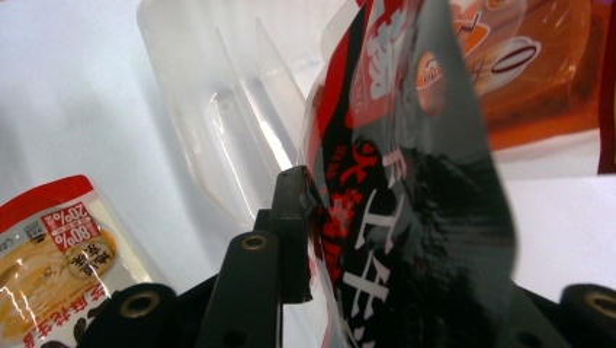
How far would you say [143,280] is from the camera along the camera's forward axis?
0.198 m

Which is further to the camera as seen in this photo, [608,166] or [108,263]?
[108,263]

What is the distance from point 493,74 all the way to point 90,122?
27.1cm

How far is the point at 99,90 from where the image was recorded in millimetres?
254

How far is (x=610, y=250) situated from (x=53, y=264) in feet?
1.201

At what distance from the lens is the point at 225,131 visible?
244 mm

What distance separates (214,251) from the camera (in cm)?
21.0

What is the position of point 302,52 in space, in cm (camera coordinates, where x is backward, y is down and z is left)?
(-26.3, -10.1, 0.4)

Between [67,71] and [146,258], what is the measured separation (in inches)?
6.97

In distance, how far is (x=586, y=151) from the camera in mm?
101

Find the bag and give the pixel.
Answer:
[406,180]

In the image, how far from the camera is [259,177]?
0.231m

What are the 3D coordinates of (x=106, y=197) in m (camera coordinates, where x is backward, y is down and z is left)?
(-0.220, 0.017, 0.141)

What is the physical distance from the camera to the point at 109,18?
284 mm

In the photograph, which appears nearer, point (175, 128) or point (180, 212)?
point (180, 212)

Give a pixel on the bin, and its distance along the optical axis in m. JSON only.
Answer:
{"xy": [218, 109], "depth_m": 0.251}

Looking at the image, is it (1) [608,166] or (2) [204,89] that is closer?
(1) [608,166]

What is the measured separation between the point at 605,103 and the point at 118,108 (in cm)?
28.7

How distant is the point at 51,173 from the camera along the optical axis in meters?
0.226
